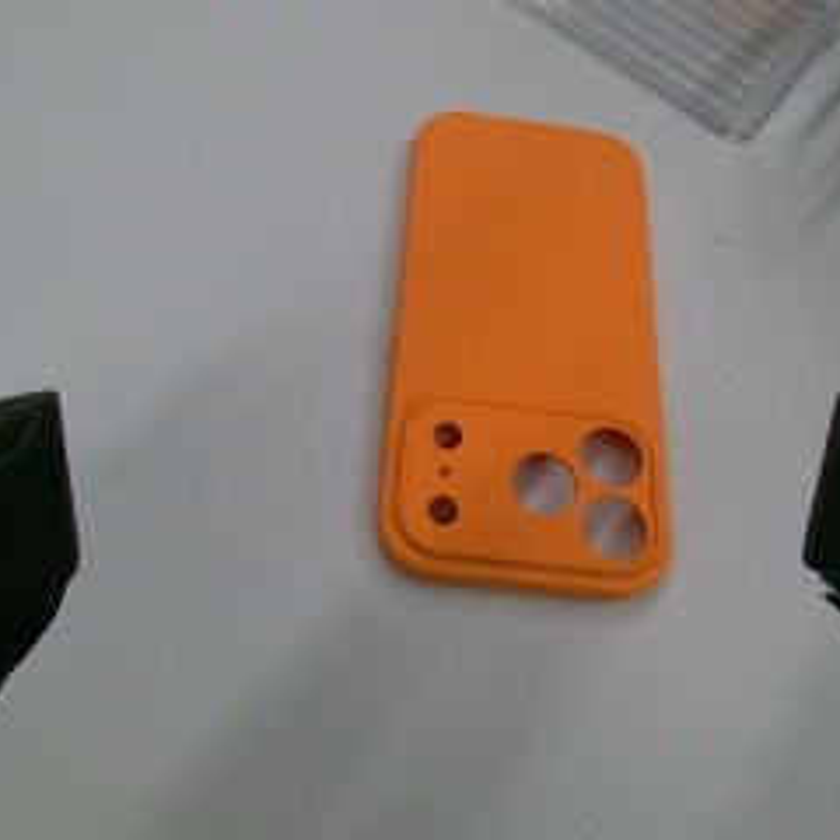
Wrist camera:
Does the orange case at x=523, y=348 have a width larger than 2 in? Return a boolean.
True
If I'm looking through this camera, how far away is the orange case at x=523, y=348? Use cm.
Looks like 21.4 cm.
